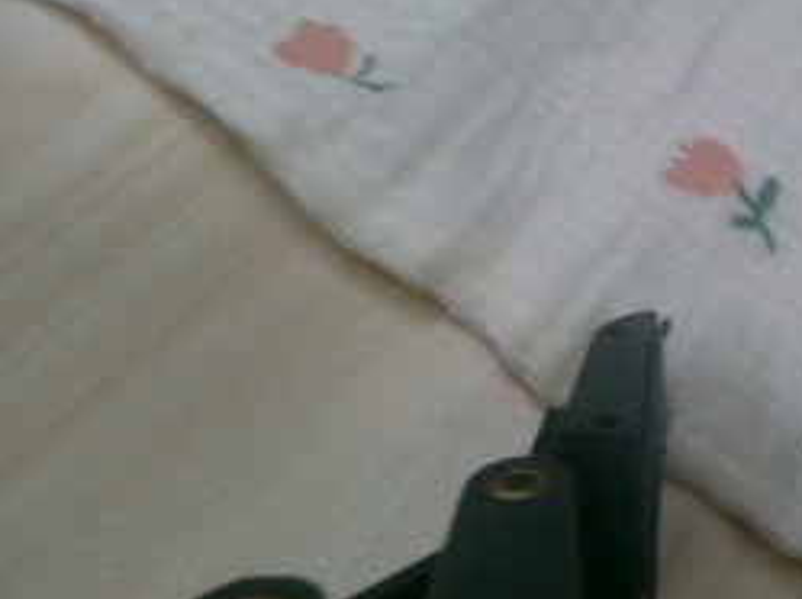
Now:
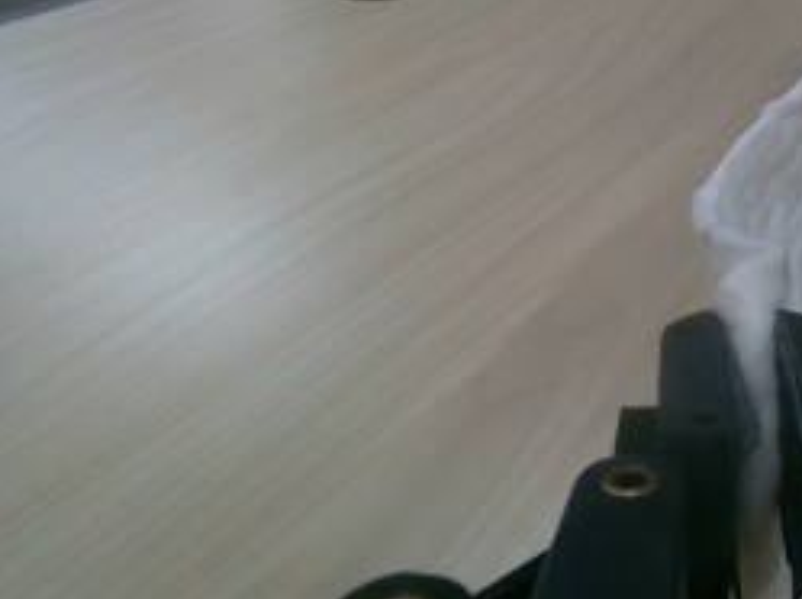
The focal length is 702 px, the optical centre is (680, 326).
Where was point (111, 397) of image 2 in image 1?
out of view
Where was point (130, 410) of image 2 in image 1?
out of view
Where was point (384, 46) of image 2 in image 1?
out of view
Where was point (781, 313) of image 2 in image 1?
moved
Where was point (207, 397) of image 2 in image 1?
out of view
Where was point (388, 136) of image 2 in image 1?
out of view
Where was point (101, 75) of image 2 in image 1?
out of view
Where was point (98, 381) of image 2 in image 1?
out of view
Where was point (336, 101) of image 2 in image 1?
out of view
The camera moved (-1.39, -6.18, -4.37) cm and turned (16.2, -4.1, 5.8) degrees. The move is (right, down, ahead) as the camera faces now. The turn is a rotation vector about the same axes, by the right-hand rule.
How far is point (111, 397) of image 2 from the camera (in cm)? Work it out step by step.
Match in image 1: out of view, so can't triangulate
Estimated depth ≈ 21.3 cm
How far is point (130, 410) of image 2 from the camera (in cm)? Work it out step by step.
Match in image 1: out of view, so can't triangulate
Estimated depth ≈ 21.1 cm
